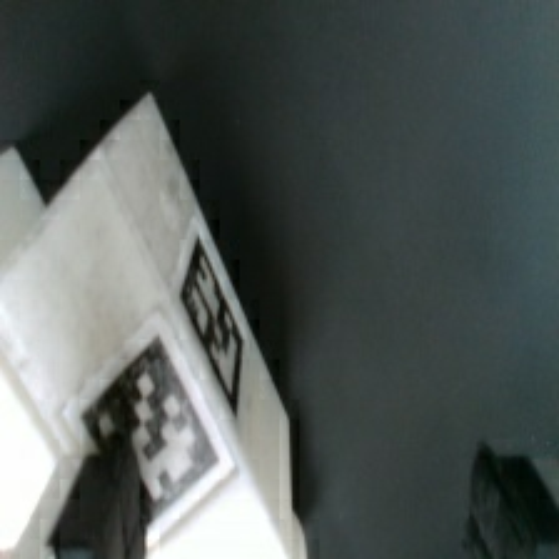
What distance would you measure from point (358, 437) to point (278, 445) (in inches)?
1.17

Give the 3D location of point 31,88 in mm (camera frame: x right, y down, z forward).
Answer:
(-60, -25, 94)

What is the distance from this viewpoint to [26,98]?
0.309 feet

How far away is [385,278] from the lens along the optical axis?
0.345 feet

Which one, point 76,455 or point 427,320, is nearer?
point 76,455

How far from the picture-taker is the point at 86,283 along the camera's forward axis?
71mm

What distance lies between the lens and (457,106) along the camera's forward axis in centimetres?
9.5

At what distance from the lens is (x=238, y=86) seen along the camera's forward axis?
0.094 meters

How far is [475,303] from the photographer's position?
0.351ft

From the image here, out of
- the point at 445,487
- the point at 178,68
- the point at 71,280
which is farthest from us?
the point at 445,487

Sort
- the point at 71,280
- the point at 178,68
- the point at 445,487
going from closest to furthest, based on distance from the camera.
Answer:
1. the point at 71,280
2. the point at 178,68
3. the point at 445,487

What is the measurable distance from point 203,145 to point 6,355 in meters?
0.048

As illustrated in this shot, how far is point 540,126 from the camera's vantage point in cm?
9.6

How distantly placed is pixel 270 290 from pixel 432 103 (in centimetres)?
4.8

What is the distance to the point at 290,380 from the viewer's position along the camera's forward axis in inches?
4.42

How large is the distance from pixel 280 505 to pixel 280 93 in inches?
2.13

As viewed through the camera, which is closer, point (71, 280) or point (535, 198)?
point (71, 280)

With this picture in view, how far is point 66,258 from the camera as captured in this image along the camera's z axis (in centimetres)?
7.0

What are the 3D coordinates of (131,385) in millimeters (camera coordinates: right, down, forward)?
(-29, 12, 76)

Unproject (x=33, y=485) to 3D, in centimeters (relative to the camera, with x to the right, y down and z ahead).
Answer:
(-5.1, 2.4, 8.0)

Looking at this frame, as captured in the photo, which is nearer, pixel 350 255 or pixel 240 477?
pixel 240 477

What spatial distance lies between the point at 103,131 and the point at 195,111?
0.023 metres

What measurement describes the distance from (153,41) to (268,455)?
6.0cm
